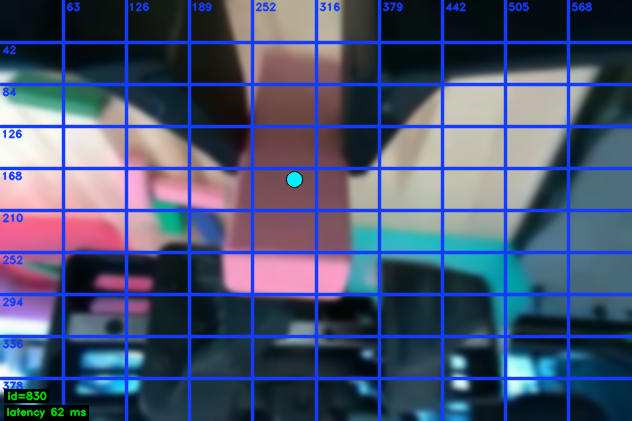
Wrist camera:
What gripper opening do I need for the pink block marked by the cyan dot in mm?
24
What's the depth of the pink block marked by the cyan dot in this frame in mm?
89
